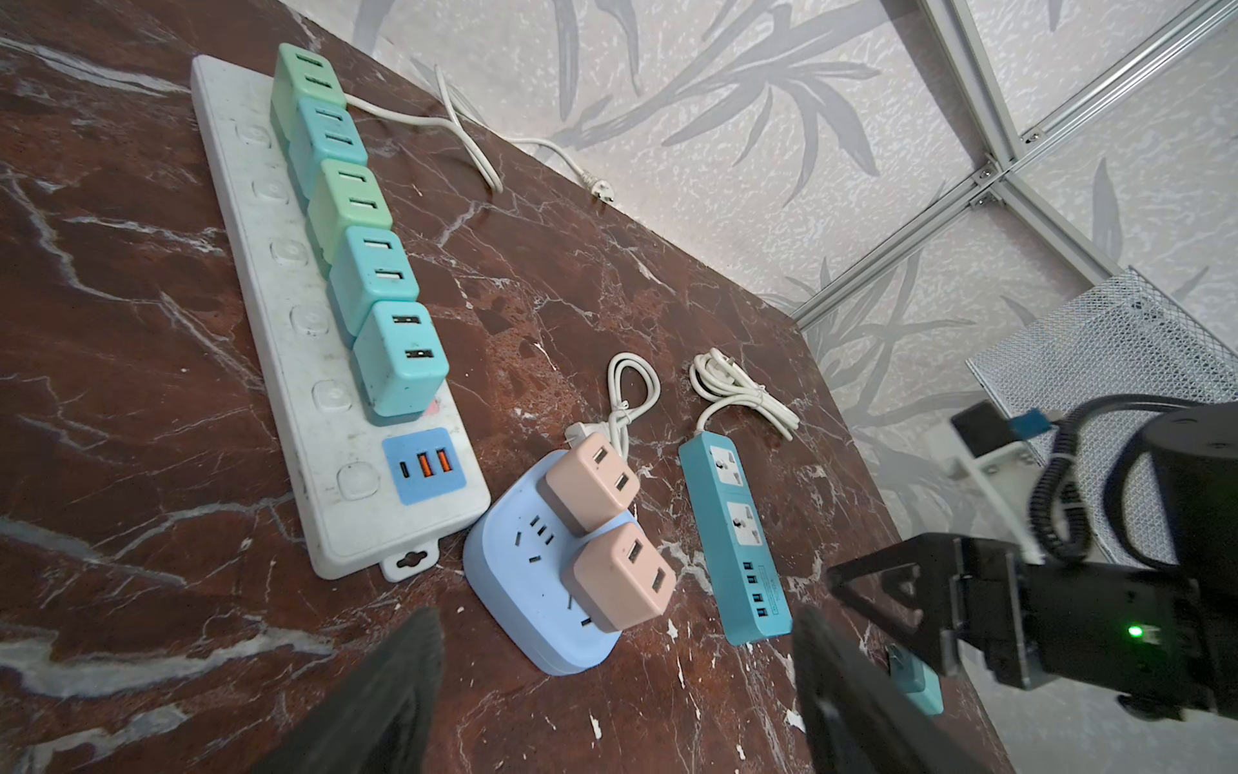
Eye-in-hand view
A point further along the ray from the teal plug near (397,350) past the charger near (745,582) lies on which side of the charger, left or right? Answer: right
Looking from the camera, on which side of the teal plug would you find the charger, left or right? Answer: right
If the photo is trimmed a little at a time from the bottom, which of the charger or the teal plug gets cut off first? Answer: the charger
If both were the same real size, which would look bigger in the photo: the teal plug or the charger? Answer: the teal plug
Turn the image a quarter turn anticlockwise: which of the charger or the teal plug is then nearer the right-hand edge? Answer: the charger
